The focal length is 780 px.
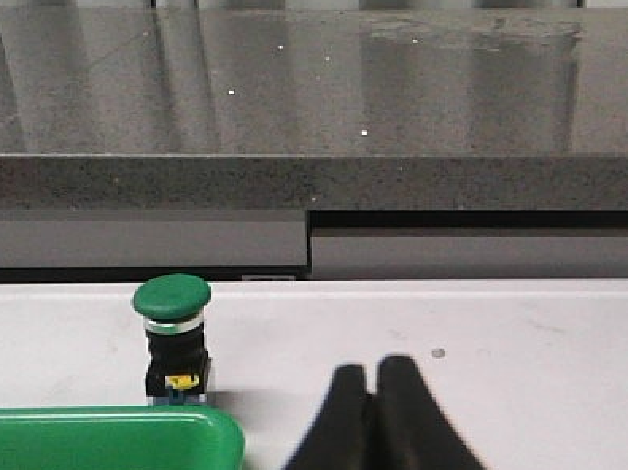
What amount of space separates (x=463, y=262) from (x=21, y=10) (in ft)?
2.521

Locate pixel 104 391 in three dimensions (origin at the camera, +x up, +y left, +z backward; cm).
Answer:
(-8.9, 11.9, -46.1)

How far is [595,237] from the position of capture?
553 mm

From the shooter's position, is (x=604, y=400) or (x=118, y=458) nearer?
(x=118, y=458)

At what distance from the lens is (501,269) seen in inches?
22.38

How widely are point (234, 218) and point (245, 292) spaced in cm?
5.3

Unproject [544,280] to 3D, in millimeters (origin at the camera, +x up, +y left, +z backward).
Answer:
(-33, -168, -561)

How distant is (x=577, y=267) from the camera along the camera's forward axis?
56.5 centimetres

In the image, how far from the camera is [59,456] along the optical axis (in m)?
0.397

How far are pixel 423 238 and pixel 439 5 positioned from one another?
620 mm

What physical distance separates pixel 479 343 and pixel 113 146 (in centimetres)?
28.0

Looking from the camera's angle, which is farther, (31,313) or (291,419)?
(31,313)

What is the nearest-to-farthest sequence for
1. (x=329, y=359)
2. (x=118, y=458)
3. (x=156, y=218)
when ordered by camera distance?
(x=118, y=458) → (x=329, y=359) → (x=156, y=218)

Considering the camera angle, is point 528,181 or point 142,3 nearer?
point 528,181

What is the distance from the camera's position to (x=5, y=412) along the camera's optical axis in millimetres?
403

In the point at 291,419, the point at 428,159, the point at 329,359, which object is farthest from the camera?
the point at 428,159

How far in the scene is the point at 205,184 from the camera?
0.535 metres

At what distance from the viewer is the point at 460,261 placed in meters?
0.567

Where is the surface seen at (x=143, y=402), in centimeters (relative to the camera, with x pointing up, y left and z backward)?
(-9.3, 9.4, -45.0)

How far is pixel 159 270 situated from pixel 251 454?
0.689ft

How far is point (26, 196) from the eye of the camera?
1.787 ft

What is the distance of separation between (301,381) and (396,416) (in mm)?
374

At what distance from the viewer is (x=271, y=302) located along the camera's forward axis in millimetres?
545
